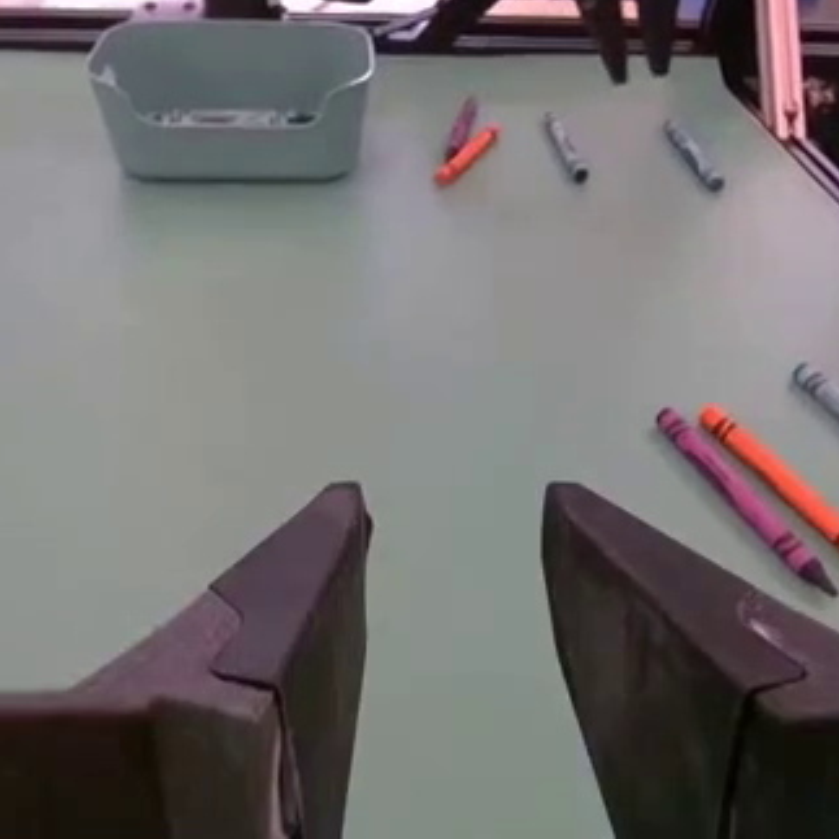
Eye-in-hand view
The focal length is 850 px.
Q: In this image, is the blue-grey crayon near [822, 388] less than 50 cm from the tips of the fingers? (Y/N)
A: Y
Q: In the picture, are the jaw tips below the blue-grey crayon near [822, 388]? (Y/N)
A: Y
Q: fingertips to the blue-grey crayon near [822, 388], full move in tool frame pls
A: 17.3 cm to the right, 6.6 cm down and 22.9 cm forward
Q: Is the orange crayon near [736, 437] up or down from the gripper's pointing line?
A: down
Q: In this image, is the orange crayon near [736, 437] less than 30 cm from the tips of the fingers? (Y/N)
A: Y
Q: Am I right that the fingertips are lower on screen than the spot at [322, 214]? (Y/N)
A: Y
